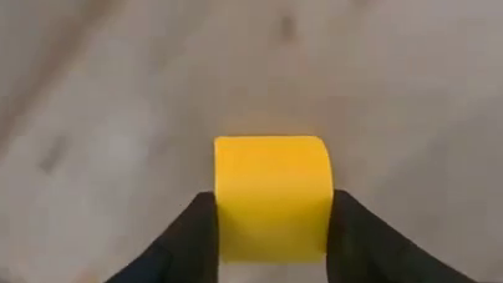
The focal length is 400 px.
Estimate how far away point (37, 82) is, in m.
0.089
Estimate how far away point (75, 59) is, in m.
0.086
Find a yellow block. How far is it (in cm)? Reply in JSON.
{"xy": [273, 177], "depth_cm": 9.4}
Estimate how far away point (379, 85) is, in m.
0.090
